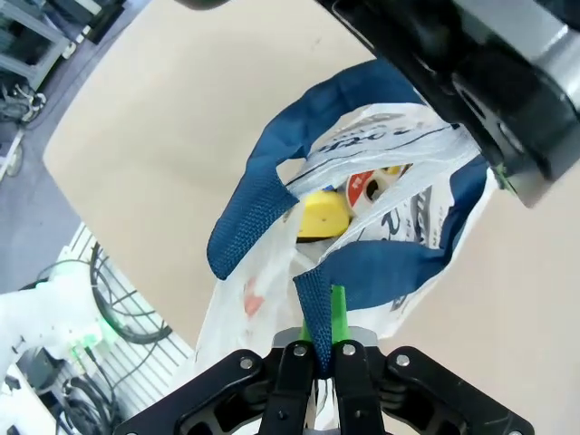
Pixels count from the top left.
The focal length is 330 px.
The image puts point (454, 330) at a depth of 36 cm.
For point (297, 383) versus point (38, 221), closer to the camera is point (297, 383).
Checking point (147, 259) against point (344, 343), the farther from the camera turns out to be point (147, 259).
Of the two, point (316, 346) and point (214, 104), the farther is point (214, 104).
